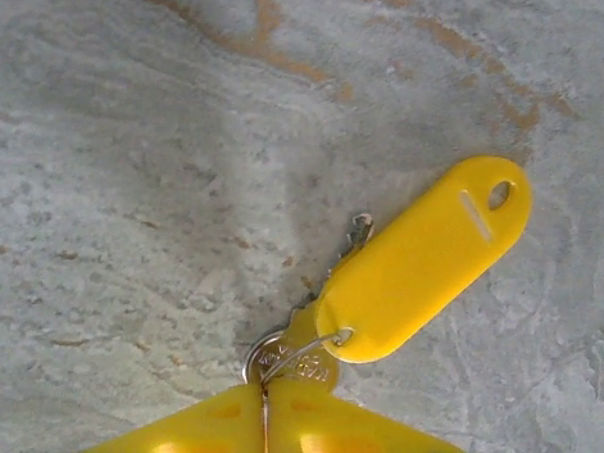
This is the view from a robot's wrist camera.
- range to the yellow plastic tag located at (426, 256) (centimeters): 9
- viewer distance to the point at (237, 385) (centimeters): 9
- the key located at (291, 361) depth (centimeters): 10
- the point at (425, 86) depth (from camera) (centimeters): 9
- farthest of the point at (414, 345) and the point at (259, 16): point at (414, 345)
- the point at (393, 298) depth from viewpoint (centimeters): 9
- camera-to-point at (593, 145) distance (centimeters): 10
